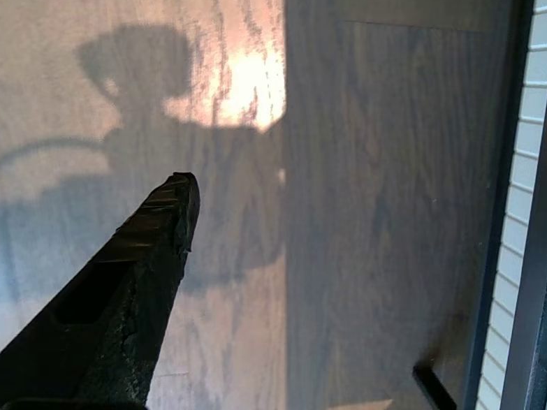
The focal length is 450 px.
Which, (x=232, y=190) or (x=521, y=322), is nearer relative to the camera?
(x=521, y=322)

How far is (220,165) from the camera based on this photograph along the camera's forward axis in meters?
0.377

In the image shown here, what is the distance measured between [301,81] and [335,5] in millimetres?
64

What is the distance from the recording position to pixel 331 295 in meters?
0.416

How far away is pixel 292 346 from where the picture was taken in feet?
1.399

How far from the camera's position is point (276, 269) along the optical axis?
405 mm

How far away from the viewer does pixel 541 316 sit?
0.234 m

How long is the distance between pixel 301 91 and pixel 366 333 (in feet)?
0.779

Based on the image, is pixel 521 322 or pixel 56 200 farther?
pixel 56 200

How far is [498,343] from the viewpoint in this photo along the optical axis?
0.289 m

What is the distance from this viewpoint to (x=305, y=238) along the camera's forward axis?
0.399 m

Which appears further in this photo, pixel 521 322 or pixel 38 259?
pixel 38 259

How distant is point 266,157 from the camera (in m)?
0.378

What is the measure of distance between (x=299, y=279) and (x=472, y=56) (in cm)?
24.8

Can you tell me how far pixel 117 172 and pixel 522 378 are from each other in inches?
12.81

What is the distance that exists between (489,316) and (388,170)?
0.149 metres

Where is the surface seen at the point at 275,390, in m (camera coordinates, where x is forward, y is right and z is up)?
(0.438, 0.003, -0.182)

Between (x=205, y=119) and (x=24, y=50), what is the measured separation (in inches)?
5.22

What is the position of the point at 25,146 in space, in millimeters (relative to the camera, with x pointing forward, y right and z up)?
(362, -184, 44)

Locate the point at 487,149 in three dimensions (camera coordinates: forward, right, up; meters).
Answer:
(0.392, 0.197, 0.051)

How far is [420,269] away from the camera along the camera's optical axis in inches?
16.44
